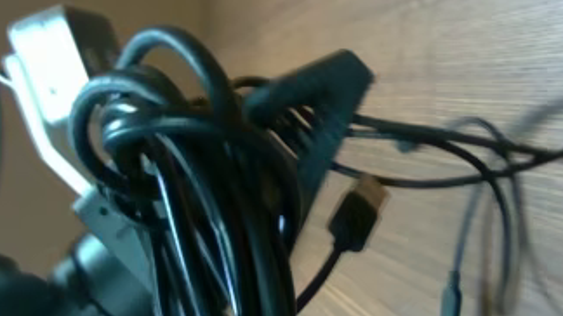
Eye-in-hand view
From where this photo was taken, how far away is the point at [51, 245]? Roughly is fine.

92 centimetres

Estimate the distance from the camera to the point at [120, 33]. Roughly is fine.

92 centimetres

Figure out the depth difference between the point at [421, 261] and the closer point at [86, 289]
Roughly is fine.

17 centimetres

What's the z-distance of the point at [207, 273] from the camera? Roughly is fine.

9 centimetres

Tell me the depth offset from the point at [103, 309] to the point at [4, 242]. Roughly is fine.

68 centimetres

How much is the distance from the point at [4, 242] to the point at [86, 289]? Roughly is fine.

78 centimetres

how far apart the point at [207, 273] and the point at [120, 33]
Roughly is fine.

89 centimetres

